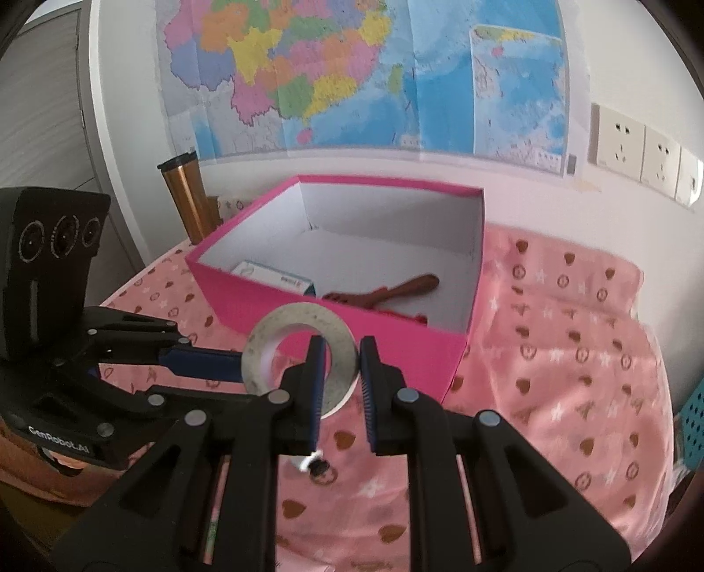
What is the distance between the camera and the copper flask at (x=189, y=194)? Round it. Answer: 46 cm.
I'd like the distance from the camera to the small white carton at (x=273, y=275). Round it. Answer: 32 cm.
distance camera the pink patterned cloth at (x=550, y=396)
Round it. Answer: 18 cm.
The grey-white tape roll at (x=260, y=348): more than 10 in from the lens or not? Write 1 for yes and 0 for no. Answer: 0
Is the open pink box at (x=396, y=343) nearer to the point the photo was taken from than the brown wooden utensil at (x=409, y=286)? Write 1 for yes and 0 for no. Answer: 1
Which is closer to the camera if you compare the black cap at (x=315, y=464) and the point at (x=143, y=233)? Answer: The black cap at (x=315, y=464).
